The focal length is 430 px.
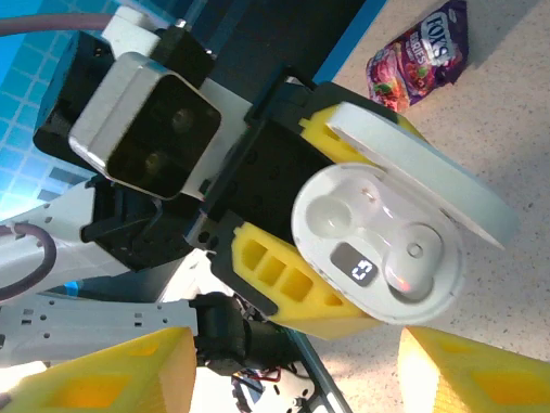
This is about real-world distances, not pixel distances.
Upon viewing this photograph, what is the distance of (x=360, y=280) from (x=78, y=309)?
380 millimetres

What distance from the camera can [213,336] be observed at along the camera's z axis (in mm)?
492

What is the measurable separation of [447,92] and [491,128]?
0.284 feet

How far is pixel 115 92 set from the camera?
14.2cm

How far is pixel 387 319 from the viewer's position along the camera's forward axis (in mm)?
134

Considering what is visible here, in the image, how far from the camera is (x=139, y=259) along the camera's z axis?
31.5 cm

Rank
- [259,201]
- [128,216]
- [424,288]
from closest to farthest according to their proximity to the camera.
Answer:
[424,288]
[259,201]
[128,216]

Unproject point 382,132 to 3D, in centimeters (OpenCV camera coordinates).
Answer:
(2.7, -1.9, 10.6)

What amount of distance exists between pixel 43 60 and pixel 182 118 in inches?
21.44

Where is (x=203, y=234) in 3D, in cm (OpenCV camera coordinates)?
(-3.0, 1.2, 18.2)

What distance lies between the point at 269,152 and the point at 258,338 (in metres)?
0.409

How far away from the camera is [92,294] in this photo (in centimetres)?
81.1

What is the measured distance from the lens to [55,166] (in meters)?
0.671

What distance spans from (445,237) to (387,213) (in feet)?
0.063

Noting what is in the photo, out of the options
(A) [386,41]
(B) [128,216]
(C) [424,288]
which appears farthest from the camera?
(A) [386,41]

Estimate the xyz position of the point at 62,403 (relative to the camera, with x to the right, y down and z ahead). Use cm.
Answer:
(-3.4, 3.2, 7.0)

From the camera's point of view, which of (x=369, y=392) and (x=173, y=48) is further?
(x=369, y=392)

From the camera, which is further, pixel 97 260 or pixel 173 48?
pixel 97 260

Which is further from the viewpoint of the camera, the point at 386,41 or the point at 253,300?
the point at 386,41

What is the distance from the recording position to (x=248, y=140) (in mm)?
185

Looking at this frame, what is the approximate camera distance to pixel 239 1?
642 millimetres

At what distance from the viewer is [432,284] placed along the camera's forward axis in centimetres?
12.9

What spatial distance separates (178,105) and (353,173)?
0.065 m
